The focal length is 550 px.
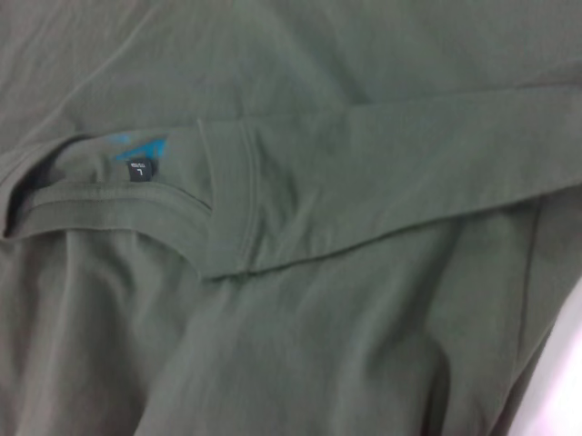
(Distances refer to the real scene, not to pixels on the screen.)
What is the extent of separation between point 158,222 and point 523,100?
193 millimetres

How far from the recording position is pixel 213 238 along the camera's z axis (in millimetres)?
283

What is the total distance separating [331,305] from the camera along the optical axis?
239 millimetres

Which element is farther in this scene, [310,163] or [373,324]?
[310,163]

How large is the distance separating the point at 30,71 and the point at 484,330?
0.384m

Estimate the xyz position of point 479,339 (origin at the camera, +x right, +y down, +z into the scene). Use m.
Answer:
(0.069, 0.045, 0.209)

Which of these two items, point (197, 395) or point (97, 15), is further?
point (97, 15)

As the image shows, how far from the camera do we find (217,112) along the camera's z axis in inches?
12.53

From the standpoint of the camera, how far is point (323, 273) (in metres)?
0.247

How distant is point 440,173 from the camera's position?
240mm

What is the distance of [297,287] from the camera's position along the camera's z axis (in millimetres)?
250

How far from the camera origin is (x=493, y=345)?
20.6 centimetres

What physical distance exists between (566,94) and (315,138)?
0.114 m

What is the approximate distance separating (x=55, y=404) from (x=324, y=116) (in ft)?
0.666

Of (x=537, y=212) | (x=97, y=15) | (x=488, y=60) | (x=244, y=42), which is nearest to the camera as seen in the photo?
(x=537, y=212)

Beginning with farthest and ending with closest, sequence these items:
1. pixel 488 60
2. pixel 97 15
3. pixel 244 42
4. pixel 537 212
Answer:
pixel 97 15, pixel 244 42, pixel 488 60, pixel 537 212

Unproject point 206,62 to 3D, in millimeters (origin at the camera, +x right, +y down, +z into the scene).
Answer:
(-55, -97, 339)

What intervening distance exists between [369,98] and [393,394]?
0.462 feet

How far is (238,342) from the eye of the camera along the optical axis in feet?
0.829

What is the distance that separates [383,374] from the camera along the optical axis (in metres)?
0.218

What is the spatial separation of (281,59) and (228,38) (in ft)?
0.155

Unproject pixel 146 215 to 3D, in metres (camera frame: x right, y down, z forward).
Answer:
(-0.084, -0.002, 0.312)

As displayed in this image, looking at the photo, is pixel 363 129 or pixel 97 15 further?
pixel 97 15
